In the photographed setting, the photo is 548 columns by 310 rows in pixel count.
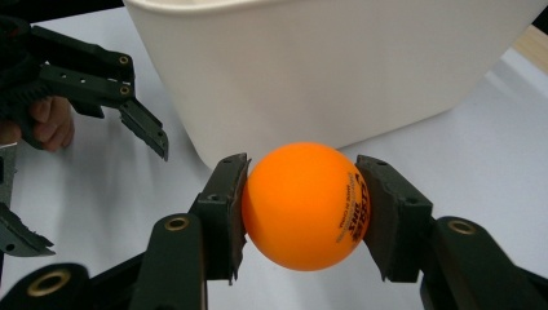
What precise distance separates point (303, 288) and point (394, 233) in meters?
0.135

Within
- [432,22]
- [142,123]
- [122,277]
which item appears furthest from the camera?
[142,123]

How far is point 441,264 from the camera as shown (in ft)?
0.200

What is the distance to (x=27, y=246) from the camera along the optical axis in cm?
14.2

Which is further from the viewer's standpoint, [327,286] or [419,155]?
[419,155]

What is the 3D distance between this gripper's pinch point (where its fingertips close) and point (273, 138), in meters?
0.075

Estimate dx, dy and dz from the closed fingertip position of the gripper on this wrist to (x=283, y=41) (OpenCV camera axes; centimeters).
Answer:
(-0.5, -5.4, 0.5)

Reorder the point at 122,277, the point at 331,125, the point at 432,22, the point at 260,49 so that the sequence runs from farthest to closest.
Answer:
the point at 331,125 → the point at 432,22 → the point at 260,49 → the point at 122,277

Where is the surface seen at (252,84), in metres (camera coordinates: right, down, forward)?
(-0.010, -0.034, 0.134)

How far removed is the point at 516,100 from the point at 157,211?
0.347 meters

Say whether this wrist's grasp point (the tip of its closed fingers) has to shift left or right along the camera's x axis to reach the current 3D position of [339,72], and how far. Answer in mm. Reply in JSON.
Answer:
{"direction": "right", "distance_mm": 26}

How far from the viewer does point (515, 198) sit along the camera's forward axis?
0.218 metres

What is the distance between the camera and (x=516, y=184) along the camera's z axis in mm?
225

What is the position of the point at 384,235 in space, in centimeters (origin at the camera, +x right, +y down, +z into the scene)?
(3.0, 2.2, 7.6)

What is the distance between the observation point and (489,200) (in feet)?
0.713

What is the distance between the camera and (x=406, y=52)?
0.503ft

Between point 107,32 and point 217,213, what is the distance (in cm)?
34.1

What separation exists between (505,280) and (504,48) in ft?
0.674

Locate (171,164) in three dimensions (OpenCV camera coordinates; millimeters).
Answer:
(-86, 8, 236)

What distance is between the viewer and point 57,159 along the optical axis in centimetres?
24.0

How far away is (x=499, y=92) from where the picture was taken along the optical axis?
10.99 inches

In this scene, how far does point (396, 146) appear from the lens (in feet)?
0.803

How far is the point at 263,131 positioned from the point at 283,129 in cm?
1.4

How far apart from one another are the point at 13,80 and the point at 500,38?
0.959ft

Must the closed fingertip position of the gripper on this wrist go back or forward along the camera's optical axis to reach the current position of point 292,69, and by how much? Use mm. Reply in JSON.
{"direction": "forward", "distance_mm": 21}

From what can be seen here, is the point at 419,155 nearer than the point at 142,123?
No

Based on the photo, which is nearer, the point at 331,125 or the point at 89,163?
the point at 331,125
